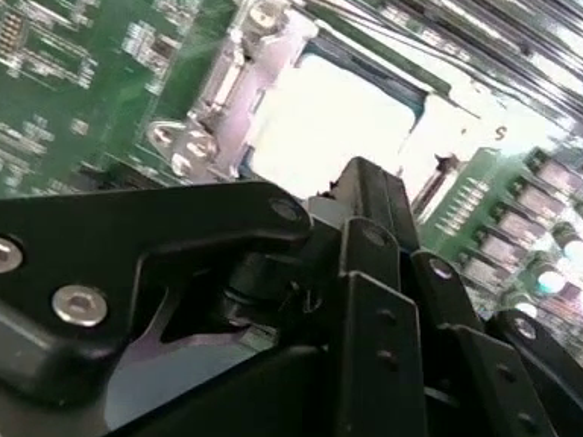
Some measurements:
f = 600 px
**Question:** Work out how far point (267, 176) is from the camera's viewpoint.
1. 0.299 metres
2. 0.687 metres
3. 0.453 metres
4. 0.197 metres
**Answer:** 4

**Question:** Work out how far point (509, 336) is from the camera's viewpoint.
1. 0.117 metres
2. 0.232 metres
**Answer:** 1

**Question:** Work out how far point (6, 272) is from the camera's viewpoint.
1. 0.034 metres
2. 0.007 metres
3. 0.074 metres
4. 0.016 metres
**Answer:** 3

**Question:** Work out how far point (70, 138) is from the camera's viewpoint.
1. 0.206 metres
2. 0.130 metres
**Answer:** 1

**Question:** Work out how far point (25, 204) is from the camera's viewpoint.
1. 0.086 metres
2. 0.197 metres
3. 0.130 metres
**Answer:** 1

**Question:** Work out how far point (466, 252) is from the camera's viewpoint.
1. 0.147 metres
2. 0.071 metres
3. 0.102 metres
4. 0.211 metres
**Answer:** 4

